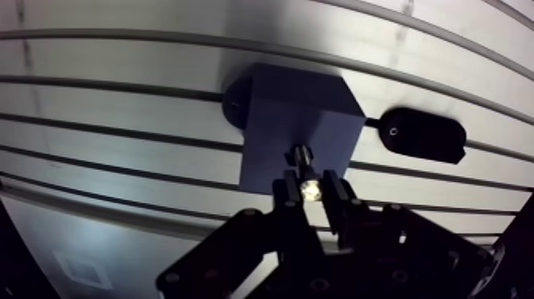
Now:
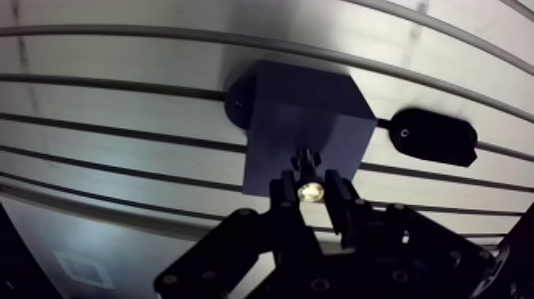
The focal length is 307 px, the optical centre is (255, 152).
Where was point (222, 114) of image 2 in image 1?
[220, 114]
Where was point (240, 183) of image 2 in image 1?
[236, 182]
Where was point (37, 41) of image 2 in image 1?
[42, 44]
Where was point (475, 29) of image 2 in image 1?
[460, 29]
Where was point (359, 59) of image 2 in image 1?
[348, 60]
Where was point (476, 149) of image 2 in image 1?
[465, 147]
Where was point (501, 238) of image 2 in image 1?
[496, 237]
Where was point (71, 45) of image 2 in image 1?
[74, 48]
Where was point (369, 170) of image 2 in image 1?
[359, 168]
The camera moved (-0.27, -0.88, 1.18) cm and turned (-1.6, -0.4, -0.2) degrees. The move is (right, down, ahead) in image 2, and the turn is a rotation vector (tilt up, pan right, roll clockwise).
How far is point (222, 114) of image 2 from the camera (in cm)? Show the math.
Match in image 1: (220, 114)
Lens distortion: small
Without the rotation = (220, 114) rotated by (1.6, 0.4, 0.2) degrees = (222, 105)
Shift in y = 105 − 114 = -9 px, too small to triangulate
Depth by eye ≈ 25.7 cm
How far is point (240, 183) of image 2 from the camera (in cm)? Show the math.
Match in image 1: (236, 182)
Lens distortion: small
Without the rotation = (236, 182) rotated by (1.6, 0.4, 0.2) degrees = (238, 173)
Shift in y = 173 − 183 = -10 px
Pixels from centre = 173 − 152 = 21 px
Depth = (focal length × move down − pixels from centre × move ahead) / shift = (307 × (-0.88) − 21 × 1.18) / (-10) = (-270.16 − 24.78) / (-10) = -294.94 / (-10) = 29.5 cm
